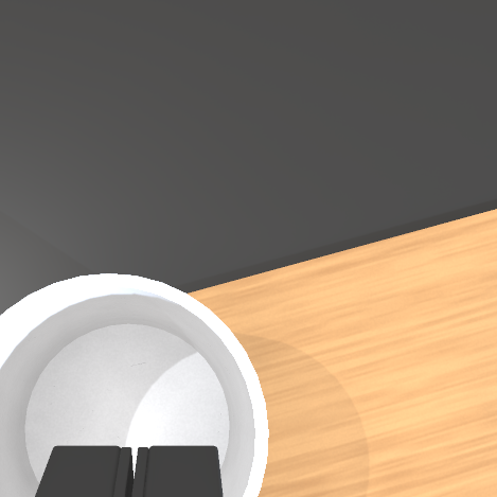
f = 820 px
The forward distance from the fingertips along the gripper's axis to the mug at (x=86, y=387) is 15 cm.
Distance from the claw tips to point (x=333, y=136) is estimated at 22 cm.
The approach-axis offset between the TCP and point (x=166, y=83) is 22 cm.
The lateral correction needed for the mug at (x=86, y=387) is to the left.
